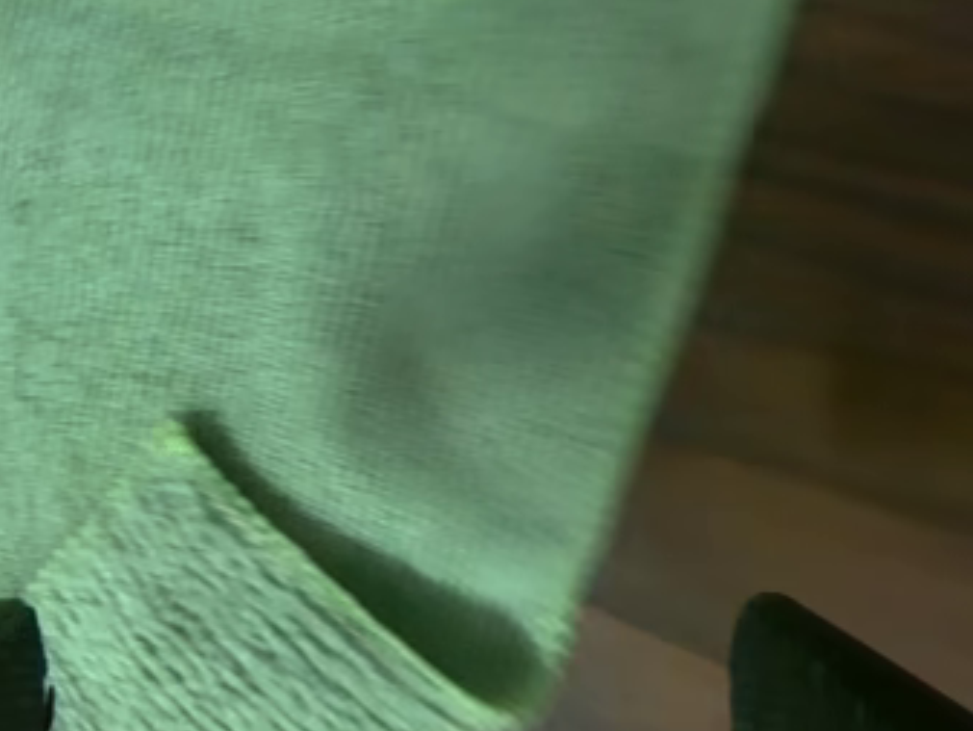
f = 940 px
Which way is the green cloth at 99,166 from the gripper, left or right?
left

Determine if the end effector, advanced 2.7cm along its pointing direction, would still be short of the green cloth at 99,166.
Yes.

